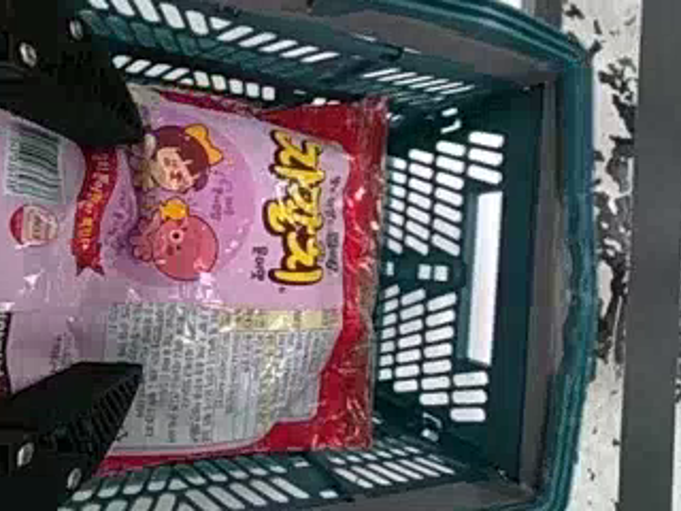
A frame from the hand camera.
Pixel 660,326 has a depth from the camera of 1.84 m.
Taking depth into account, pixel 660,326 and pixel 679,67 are 1.00 m apart.
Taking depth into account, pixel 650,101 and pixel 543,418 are 2.00 m apart.
